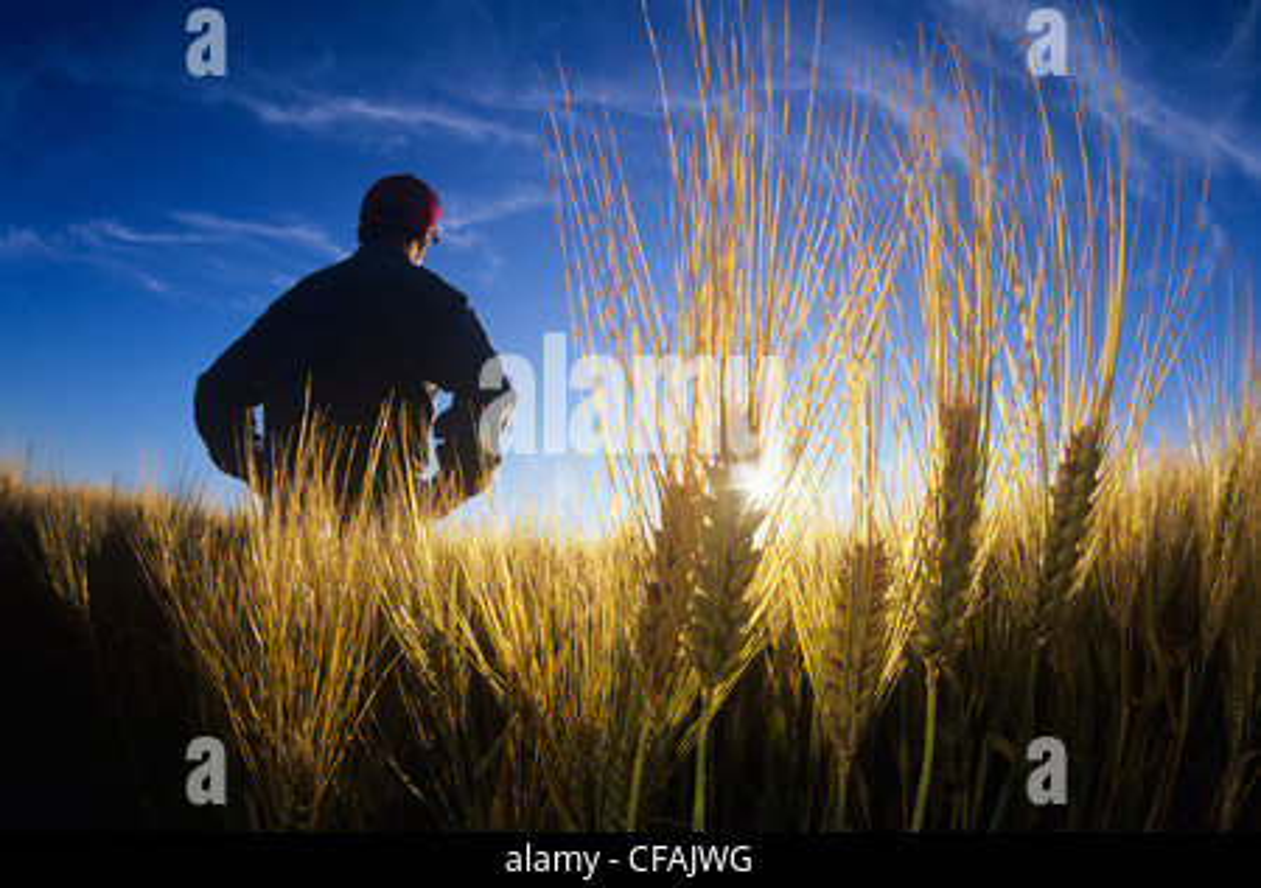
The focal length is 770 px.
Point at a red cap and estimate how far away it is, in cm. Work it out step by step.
Position in the image: (402, 203)
Opposite edges: (365, 200), (438, 208)
Size in the image = √((438 - 365)² + (208 - 200)²) = 73 px
Actual size ≈ 19.0 cm
Depth = focal length × actual size / size in the image = 770 × 19.0 / 73 = 200.4 cm
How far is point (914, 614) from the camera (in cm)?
77.4
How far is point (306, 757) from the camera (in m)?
0.79
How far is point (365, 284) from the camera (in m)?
1.81
